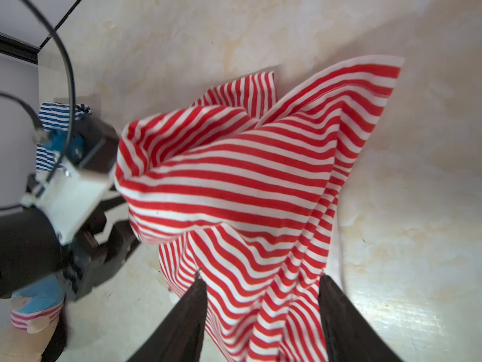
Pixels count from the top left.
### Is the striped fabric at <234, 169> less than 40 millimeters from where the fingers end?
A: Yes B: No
B

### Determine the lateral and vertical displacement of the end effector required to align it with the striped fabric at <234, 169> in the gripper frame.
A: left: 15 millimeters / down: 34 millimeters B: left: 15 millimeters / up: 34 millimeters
B

